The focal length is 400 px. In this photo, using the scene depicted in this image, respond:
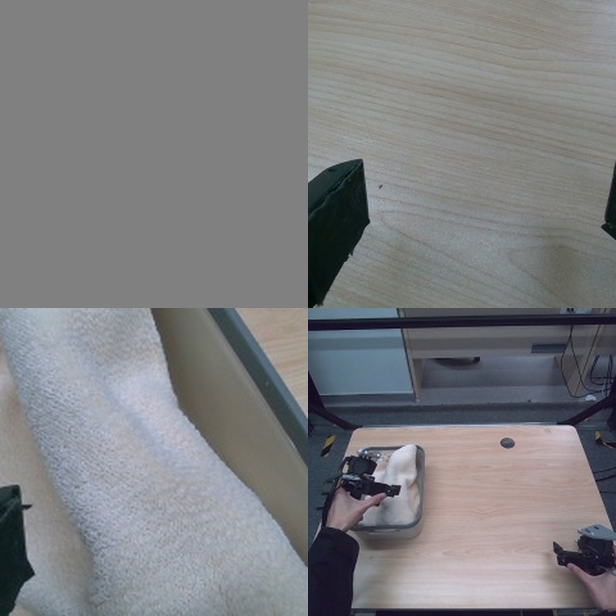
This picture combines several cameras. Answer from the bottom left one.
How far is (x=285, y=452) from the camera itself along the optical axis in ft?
0.582

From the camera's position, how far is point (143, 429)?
138 millimetres

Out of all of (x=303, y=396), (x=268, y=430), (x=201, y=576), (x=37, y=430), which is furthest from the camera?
(x=303, y=396)

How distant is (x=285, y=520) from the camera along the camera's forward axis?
18.7cm

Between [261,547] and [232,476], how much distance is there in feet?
0.095

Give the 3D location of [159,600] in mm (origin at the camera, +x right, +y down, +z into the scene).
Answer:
(1, 40, 112)

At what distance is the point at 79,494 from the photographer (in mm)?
121

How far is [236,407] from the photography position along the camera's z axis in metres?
0.195

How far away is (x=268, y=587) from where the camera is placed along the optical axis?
0.122 meters

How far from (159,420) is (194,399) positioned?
7.5 centimetres

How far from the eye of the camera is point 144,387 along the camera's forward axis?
17.1cm

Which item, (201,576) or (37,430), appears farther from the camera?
(37,430)

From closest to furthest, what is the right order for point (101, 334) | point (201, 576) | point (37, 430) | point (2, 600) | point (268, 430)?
point (2, 600) → point (201, 576) → point (37, 430) → point (101, 334) → point (268, 430)

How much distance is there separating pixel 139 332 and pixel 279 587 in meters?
0.123

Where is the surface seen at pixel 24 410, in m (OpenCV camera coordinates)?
(-0.047, -0.018, 0.142)

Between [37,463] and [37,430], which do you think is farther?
[37,463]

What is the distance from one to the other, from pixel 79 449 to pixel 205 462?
0.144ft

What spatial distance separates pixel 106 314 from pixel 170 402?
44mm

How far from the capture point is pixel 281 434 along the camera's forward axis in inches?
6.93

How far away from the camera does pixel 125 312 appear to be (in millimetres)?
172

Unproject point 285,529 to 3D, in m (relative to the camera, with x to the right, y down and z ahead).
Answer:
(0.062, 0.032, 0.188)
